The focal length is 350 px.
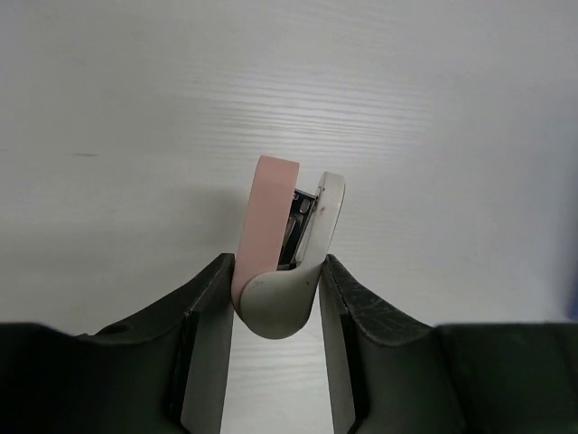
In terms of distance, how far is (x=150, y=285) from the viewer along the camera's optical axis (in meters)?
0.182

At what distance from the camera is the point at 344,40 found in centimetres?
19.5

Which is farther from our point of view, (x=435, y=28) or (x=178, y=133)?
(x=435, y=28)

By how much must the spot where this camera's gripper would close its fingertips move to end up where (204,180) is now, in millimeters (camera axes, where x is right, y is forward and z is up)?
(-39, 34, 38)

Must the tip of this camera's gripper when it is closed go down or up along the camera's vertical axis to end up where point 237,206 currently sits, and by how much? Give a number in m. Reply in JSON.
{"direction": "up", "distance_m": 0.024}

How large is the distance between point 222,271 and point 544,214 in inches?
9.28

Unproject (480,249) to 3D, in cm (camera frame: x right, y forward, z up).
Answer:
(12.5, 23.2, -1.8)

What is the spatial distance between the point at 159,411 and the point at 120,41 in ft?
0.553

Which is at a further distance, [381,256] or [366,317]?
[381,256]

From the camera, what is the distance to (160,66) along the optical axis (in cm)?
17.3

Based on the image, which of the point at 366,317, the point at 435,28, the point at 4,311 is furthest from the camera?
the point at 435,28

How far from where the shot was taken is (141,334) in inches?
2.66

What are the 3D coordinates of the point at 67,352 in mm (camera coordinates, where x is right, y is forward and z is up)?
(-26, 41, -15)

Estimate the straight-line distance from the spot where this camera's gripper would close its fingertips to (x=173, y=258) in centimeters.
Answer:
6.5

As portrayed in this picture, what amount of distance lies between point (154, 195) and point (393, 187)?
134mm

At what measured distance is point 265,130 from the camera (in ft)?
0.620

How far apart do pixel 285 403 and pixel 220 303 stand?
130 mm

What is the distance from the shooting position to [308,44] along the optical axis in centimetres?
19.0

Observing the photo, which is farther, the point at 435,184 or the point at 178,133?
the point at 435,184

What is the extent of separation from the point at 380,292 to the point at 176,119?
15.2cm

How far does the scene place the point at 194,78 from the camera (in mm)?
177

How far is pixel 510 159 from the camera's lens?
0.231 m

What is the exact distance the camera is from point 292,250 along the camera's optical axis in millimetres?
136

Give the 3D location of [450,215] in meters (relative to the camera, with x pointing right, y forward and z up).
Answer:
(0.101, 0.224, 0.004)

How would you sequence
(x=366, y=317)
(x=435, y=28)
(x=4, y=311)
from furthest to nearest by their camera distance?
(x=435, y=28), (x=4, y=311), (x=366, y=317)

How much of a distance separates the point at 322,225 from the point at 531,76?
202 millimetres

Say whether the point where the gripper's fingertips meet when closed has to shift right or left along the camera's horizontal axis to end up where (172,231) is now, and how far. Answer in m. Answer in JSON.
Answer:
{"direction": "left", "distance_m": 0.056}
